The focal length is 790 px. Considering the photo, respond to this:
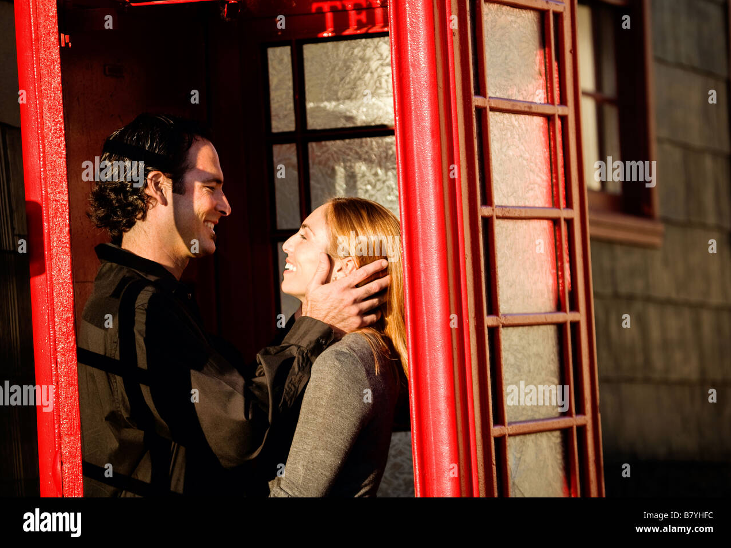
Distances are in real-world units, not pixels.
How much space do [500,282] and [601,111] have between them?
332 cm

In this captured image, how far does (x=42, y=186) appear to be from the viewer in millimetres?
2476

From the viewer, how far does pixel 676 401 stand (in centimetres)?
572

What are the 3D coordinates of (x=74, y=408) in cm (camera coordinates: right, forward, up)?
(-89, 243, -41)

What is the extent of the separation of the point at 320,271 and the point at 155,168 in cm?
79

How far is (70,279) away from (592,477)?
199 centimetres

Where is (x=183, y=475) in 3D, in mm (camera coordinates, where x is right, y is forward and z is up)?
(-606, 2651, -671)

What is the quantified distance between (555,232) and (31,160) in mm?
1848

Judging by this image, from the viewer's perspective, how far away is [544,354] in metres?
2.94

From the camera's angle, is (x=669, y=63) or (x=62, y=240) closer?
(x=62, y=240)

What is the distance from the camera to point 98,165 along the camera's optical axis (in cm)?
314

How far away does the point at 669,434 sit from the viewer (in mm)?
5681

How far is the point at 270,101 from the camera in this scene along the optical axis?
12.6ft

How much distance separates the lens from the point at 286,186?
12.7 feet

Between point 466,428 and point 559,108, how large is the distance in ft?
4.18

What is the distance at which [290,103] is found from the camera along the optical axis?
385cm

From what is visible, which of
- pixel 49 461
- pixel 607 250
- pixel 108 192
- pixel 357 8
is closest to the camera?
pixel 49 461

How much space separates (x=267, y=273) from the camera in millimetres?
3779

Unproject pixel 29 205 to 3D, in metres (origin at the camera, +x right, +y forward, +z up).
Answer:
(-1.07, 2.53, 0.22)

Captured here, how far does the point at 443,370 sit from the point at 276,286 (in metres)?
1.41

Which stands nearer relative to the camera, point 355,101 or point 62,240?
point 62,240

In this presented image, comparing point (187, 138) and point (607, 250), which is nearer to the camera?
point (187, 138)

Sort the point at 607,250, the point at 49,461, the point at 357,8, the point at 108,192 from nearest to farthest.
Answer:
1. the point at 49,461
2. the point at 108,192
3. the point at 357,8
4. the point at 607,250
